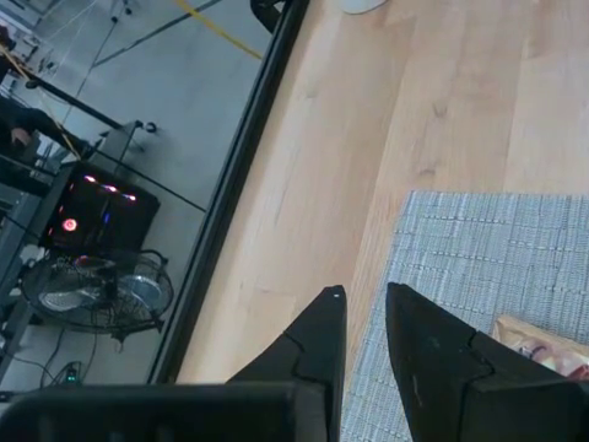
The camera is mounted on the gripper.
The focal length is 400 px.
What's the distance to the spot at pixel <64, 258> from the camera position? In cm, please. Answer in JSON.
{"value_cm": 193.4}
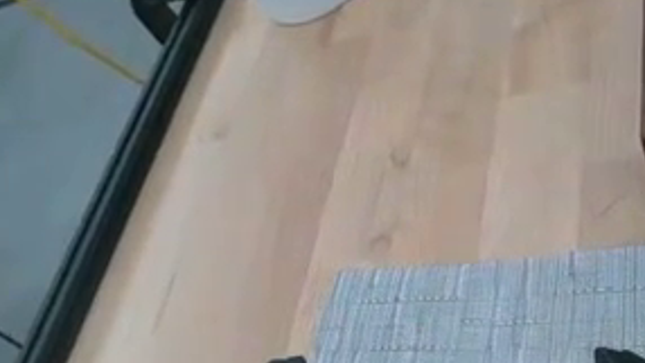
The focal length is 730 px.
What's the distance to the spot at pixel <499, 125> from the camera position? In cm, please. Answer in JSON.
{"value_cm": 37.0}
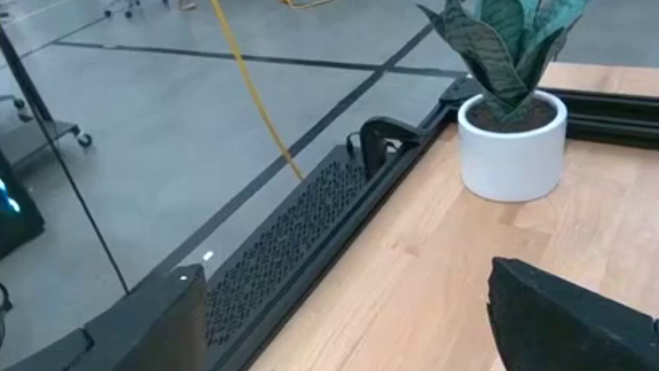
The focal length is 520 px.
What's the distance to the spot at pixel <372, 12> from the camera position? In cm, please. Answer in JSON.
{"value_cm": 358.9}
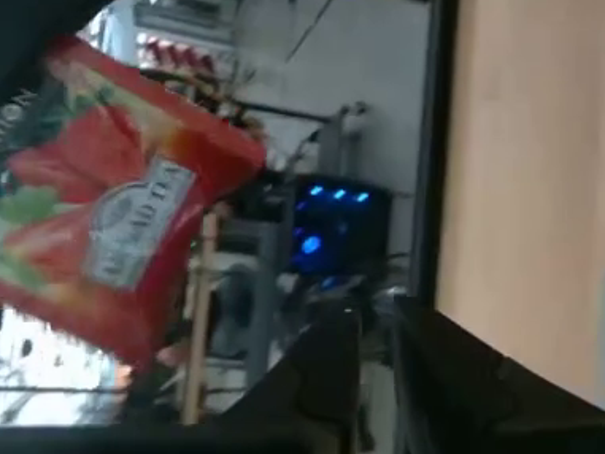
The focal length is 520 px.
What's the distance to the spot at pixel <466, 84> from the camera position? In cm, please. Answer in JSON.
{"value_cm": 40.8}
